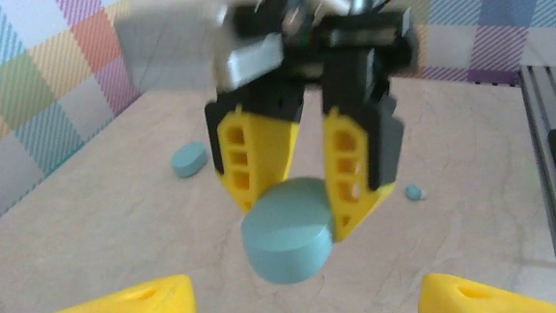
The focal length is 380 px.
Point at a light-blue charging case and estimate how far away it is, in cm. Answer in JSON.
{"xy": [287, 230], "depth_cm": 16.8}
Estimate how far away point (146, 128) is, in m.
0.675
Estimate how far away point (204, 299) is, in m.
0.405
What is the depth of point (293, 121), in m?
0.210
